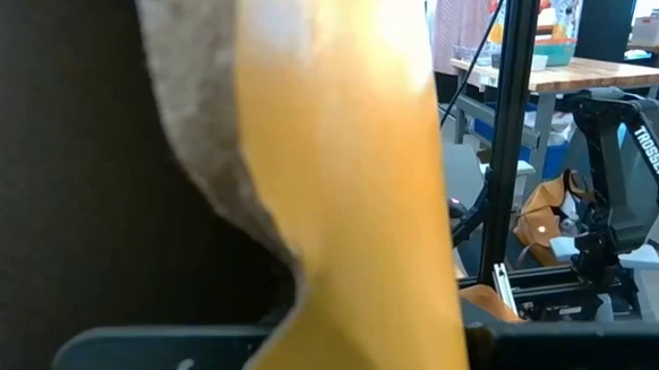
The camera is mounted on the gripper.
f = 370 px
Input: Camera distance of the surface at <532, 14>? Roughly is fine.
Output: 54cm
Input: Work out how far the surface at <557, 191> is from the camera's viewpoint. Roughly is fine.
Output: 159cm
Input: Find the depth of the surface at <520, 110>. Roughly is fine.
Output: 62cm
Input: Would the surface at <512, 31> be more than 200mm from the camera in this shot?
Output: yep
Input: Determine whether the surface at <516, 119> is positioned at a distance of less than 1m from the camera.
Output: yep
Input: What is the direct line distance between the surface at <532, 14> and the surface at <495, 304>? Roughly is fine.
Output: 51cm
